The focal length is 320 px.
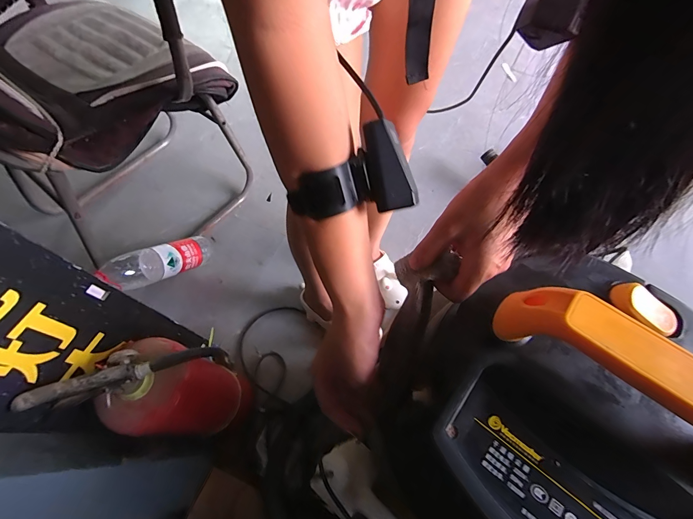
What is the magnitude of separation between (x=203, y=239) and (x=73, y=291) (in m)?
0.569

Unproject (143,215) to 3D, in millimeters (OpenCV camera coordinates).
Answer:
(-637, -139, 1016)

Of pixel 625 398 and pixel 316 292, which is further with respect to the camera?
pixel 316 292

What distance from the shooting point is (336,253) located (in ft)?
0.876

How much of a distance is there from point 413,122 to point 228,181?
725 millimetres

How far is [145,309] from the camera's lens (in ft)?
1.649

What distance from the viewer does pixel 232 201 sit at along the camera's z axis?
1040 millimetres

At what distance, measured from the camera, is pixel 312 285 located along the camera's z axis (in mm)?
775

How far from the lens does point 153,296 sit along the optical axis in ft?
2.844

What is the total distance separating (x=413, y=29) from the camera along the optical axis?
1.219 feet

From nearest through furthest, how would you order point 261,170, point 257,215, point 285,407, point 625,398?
point 625,398
point 285,407
point 257,215
point 261,170

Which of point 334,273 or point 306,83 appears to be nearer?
point 306,83

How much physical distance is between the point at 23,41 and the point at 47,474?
0.879 m

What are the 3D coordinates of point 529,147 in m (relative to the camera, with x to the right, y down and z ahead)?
(0.132, -0.081, 0.232)

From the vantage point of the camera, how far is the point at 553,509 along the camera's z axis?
224 mm

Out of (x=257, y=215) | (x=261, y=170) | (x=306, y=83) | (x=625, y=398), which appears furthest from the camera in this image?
(x=261, y=170)

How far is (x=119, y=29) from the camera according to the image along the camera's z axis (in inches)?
28.54

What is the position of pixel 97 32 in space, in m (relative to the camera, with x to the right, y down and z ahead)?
(-0.558, -0.510, 0.726)

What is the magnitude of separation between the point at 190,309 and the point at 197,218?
0.306 metres

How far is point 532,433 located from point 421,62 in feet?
1.383

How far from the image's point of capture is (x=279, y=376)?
0.792 m

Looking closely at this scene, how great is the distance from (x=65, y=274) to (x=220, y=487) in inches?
22.25

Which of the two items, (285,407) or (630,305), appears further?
(285,407)
